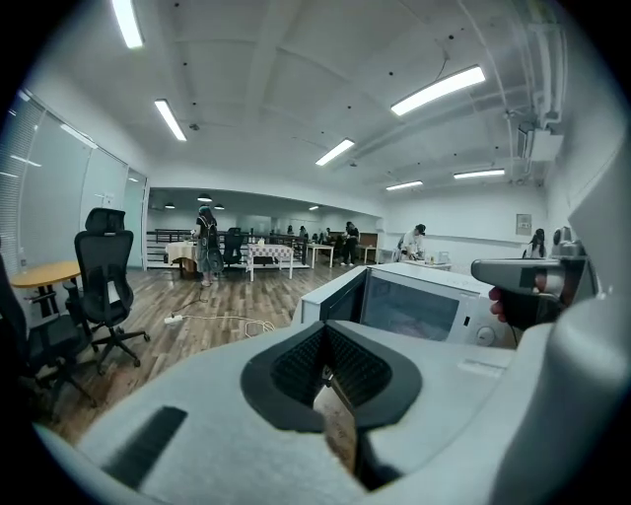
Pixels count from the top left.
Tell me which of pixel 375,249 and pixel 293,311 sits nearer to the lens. pixel 293,311
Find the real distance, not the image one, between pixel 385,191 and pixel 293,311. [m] 6.29 m
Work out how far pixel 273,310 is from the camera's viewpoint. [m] 2.04 m
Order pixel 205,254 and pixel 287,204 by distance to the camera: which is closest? pixel 205,254
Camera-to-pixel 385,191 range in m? 6.18 m
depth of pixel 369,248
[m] 6.62 m
